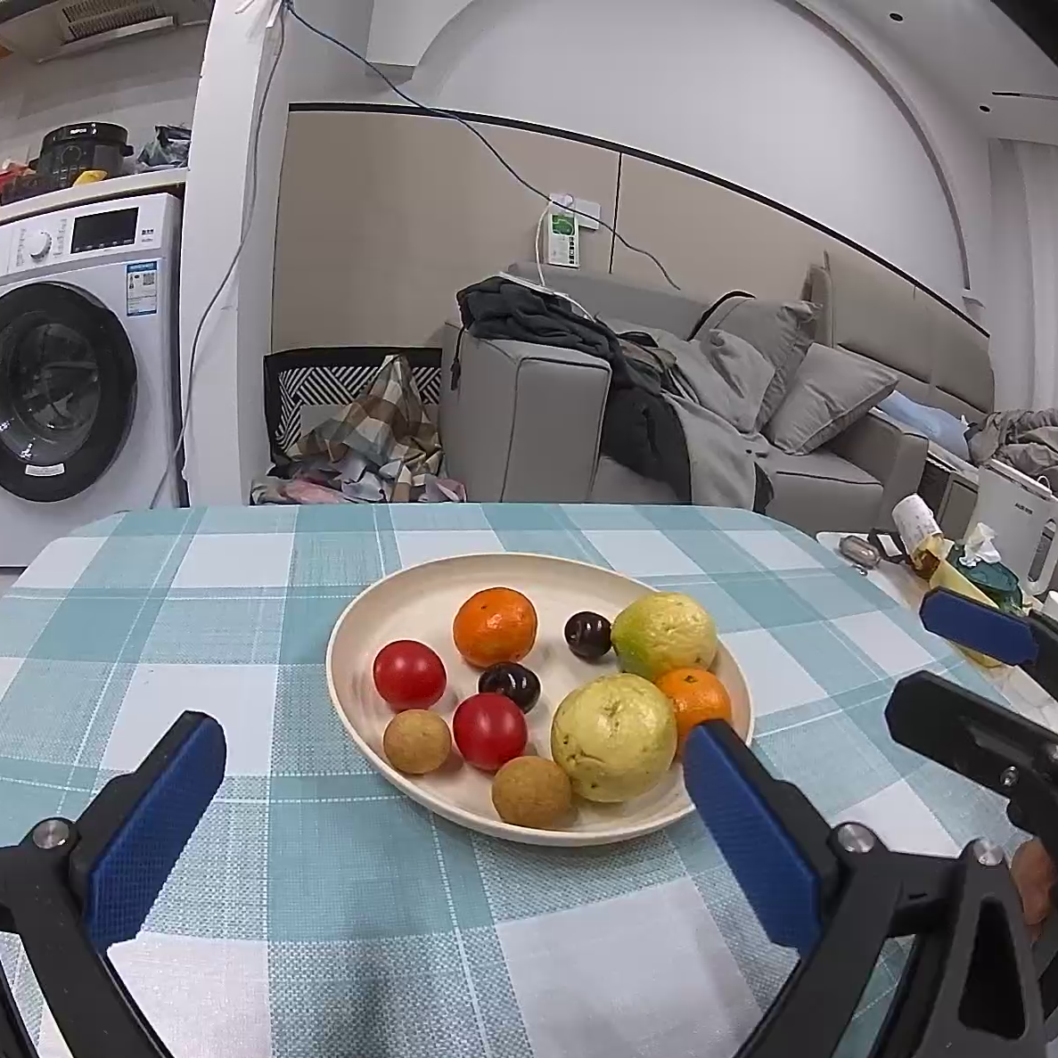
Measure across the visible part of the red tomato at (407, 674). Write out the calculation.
Actual span ≈ 3.0 cm
Edges: (373, 678), (444, 670)
Span in pixels = √((444 − 373)² + (678 − 670)²) = 71 px
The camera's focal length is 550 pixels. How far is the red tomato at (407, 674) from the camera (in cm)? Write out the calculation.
Depth = focal length × actual span / span in pixels = 550 × 3.0 / 71 = 23.2 cm
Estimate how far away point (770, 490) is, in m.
1.086
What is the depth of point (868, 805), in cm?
18.6
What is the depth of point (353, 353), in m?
1.505
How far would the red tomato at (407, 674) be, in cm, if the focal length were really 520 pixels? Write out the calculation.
Depth = focal length × actual span / span in pixels = 520 × 3.0 / 71 = 22.0 cm
